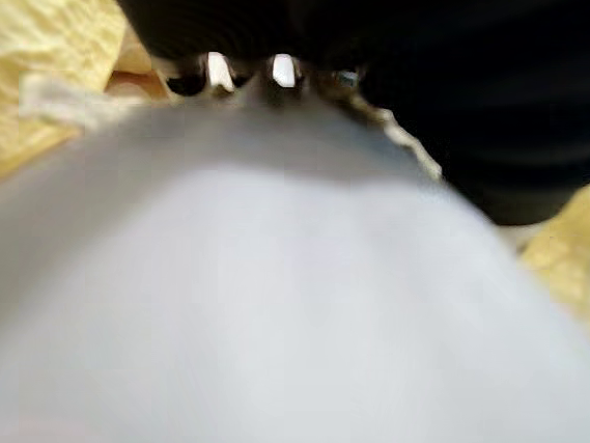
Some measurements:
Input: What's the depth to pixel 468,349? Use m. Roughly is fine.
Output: Approximately 0.07 m.
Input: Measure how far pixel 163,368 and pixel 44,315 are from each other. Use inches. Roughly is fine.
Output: Close to 1 in.
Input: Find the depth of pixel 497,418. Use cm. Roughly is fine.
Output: About 7 cm from the camera.
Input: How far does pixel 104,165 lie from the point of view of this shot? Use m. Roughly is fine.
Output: 0.09 m from the camera.
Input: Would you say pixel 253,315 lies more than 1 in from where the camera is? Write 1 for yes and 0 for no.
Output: 1
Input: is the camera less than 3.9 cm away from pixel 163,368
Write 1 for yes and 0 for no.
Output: 0
